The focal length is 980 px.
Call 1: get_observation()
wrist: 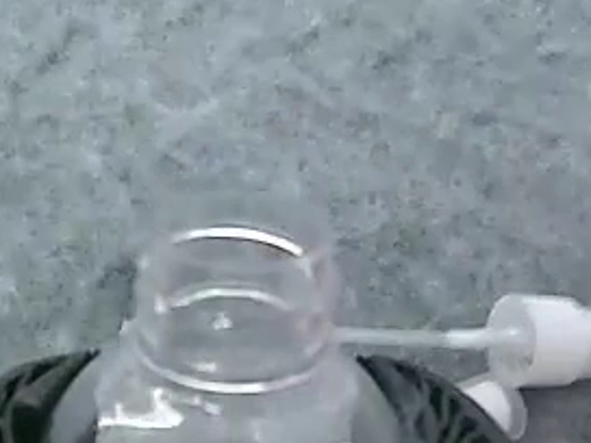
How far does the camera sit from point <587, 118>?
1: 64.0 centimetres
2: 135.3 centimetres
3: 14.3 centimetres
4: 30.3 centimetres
4

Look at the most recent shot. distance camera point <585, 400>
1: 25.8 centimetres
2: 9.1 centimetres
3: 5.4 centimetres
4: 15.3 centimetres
1

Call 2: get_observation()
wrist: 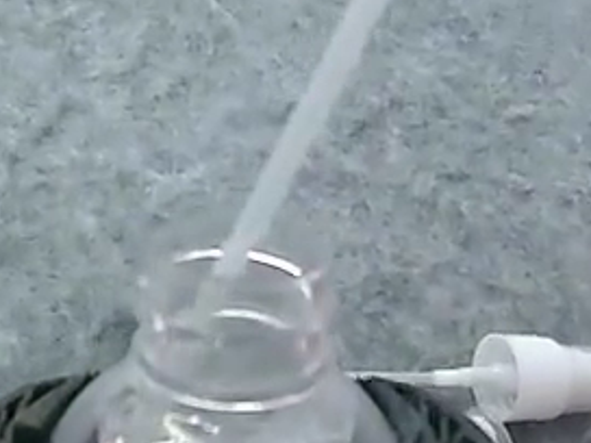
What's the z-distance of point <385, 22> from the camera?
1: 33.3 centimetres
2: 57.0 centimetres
1

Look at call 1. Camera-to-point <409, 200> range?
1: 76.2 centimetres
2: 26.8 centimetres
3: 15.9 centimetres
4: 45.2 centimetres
2

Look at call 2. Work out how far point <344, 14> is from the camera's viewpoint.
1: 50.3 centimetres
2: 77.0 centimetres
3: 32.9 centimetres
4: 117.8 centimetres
3

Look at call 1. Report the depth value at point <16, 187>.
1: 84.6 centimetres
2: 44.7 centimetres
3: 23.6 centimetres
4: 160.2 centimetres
3

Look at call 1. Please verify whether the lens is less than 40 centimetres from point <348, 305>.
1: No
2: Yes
2

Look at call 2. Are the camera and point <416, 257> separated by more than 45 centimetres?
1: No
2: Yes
1

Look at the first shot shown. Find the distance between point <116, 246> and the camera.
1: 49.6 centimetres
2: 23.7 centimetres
2

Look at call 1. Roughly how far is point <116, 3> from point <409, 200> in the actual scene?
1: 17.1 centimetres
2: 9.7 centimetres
2

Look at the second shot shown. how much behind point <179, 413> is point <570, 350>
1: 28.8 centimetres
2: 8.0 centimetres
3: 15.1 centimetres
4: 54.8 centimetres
3

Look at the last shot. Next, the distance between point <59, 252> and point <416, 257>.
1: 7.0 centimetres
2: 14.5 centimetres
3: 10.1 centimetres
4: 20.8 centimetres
3

